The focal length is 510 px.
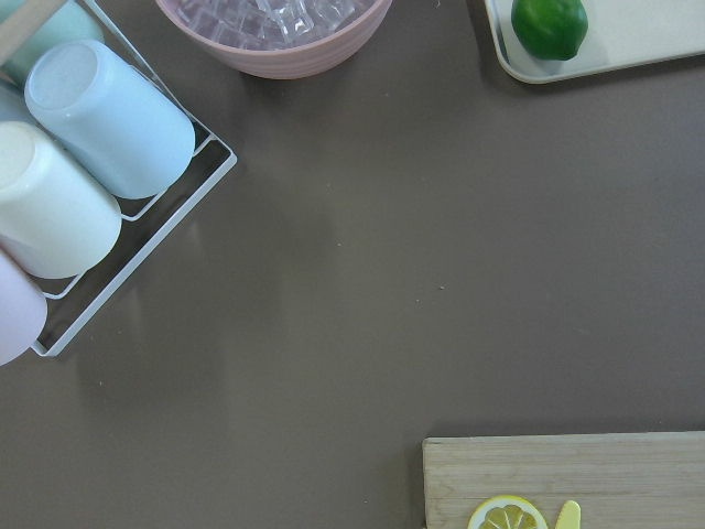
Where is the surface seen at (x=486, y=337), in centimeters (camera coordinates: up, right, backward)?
(-5.5, 10.5, -40.2)

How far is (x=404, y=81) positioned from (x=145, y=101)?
0.739 feet

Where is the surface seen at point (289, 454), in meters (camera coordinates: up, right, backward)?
(-0.145, -0.049, -0.396)

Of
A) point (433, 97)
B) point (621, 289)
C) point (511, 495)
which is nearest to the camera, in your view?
point (511, 495)

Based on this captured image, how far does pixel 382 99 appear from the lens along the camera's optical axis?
0.44 metres

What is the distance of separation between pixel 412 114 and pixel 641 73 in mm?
197

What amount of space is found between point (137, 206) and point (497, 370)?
1.066 feet

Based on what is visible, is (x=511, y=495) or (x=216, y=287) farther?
(x=216, y=287)

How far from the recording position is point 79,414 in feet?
1.35

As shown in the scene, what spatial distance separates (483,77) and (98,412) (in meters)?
0.42

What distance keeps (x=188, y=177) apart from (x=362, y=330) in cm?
19.6

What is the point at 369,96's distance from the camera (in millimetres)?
443

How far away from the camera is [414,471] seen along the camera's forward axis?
1.275 feet

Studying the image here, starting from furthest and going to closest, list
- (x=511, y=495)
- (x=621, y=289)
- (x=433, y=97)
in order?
(x=433, y=97), (x=621, y=289), (x=511, y=495)

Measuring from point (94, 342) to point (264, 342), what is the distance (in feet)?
0.47

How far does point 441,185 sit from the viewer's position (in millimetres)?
426

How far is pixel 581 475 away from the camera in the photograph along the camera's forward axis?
0.36 metres

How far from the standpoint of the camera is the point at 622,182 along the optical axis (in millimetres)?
418

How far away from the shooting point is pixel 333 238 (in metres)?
0.42

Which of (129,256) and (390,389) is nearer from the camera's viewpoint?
(390,389)

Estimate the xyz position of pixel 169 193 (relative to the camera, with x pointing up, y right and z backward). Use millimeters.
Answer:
(63, -156, -435)

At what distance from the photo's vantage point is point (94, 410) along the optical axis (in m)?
0.41

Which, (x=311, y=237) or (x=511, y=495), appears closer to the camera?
(x=511, y=495)
